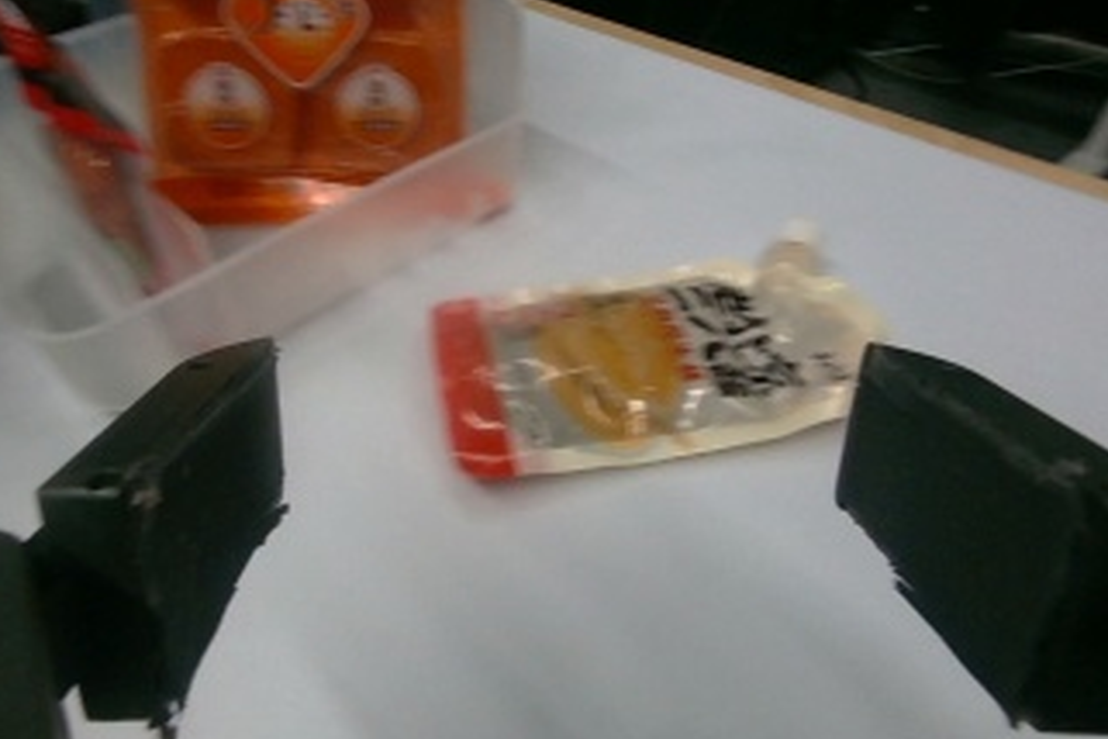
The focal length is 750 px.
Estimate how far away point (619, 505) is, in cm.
24.3
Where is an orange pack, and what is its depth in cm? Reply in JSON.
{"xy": [302, 29], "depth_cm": 32.5}
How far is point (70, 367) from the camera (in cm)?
26.2
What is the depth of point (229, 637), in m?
0.221
